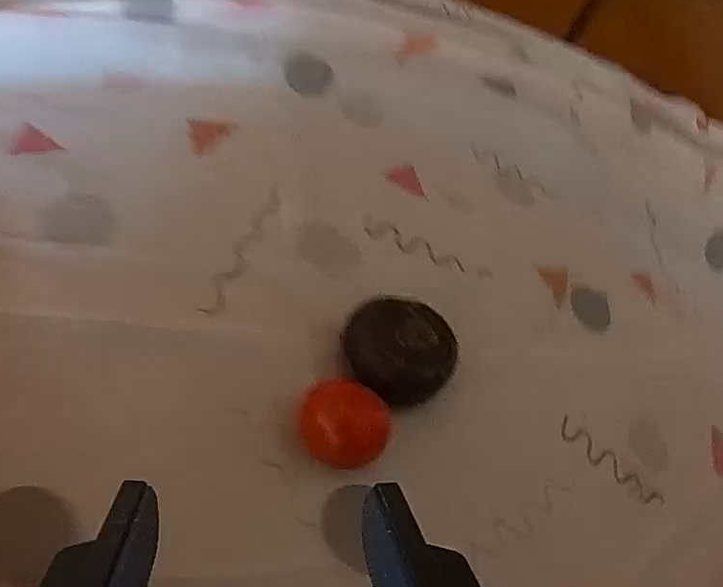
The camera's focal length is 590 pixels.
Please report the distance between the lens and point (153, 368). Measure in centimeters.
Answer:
about 18.0 centimeters
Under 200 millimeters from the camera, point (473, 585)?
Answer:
yes
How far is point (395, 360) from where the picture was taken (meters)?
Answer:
about 0.198 meters
